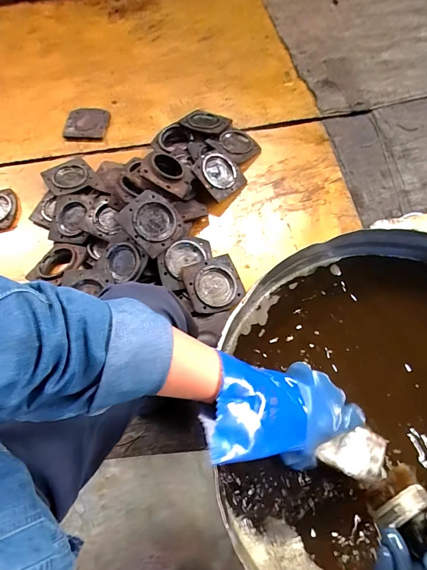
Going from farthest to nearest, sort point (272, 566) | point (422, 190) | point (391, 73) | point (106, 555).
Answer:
point (391, 73) > point (422, 190) > point (106, 555) > point (272, 566)

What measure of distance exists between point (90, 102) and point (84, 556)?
5.669 ft

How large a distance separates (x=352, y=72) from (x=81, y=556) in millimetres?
1726

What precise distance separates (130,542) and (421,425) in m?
0.605

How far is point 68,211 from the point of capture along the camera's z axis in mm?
1061

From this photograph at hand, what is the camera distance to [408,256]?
22.62 inches

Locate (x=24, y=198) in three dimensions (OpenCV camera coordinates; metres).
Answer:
(-0.700, -0.321, 1.214)

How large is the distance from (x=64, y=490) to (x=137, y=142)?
1.178 m

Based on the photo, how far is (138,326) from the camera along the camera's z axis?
0.314 m

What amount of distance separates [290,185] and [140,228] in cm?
50.4

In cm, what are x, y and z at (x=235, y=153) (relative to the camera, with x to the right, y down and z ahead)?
(7.2, -43.6, 109.1)

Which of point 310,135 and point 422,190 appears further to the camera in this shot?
point 310,135

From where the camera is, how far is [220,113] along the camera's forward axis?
1.217m

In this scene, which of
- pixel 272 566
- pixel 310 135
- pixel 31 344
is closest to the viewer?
pixel 31 344

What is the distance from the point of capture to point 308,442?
0.356m

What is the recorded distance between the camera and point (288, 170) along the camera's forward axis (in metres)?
1.080

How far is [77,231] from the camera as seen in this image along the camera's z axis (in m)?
1.003

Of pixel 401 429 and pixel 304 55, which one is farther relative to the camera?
pixel 304 55

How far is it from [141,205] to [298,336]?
22.38 inches

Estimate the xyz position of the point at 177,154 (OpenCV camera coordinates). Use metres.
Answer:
(-0.119, -0.435, 1.092)

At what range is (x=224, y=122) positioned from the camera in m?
1.175

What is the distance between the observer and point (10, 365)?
0.229 metres
